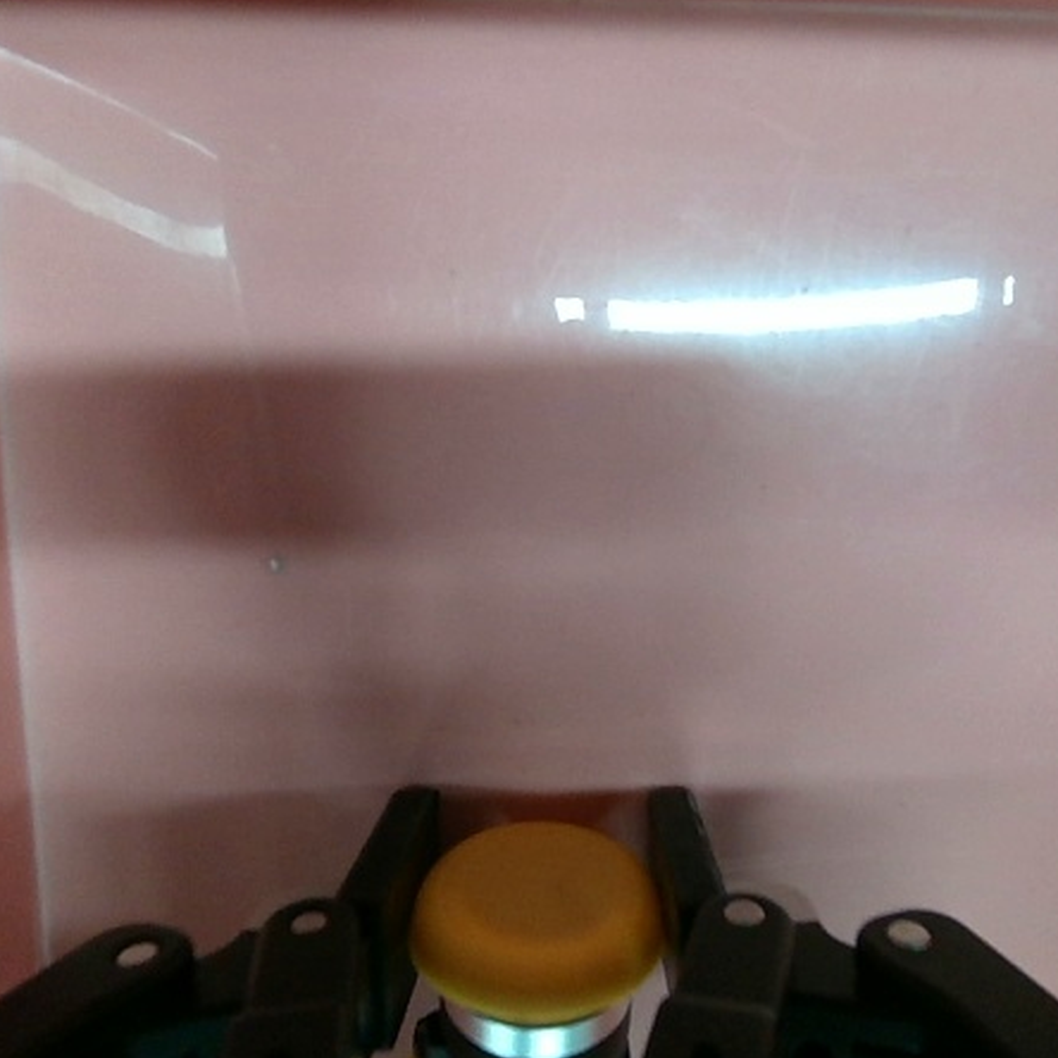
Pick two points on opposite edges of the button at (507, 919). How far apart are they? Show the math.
Actual size ~ 3.5 cm
Edges: (429, 872), (633, 996)
Size in pixels = sqrt((633 - 429)**2 + (996 - 872)**2) = 239 px
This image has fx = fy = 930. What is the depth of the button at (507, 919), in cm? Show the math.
Distance = focal length * actual size / size in pixels = 930 * 3.5 / 239 = 13.6 cm
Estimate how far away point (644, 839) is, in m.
0.159
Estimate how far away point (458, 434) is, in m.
0.146
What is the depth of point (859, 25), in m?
0.132
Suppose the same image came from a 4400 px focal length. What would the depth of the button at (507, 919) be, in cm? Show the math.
Distance = focal length * actual size / size in pixels = 4400 * 3.5 / 239 = 64.4 cm
